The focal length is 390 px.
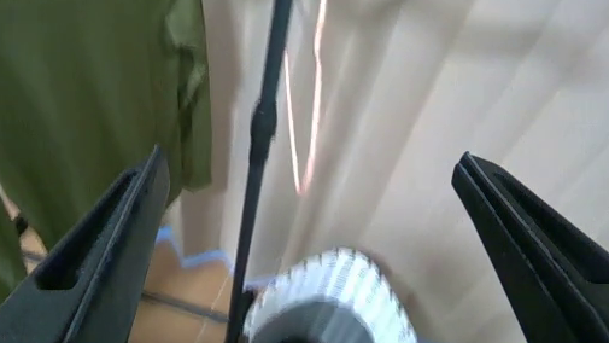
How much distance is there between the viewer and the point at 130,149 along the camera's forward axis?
0.618m

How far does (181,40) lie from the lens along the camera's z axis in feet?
1.813

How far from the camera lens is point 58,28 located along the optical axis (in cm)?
44.4

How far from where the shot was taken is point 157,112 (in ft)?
2.046

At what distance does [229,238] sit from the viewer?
3.854 feet

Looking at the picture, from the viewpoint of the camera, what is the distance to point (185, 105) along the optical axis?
0.651 meters

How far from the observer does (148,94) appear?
1.923ft

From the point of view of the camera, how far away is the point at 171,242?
1172mm
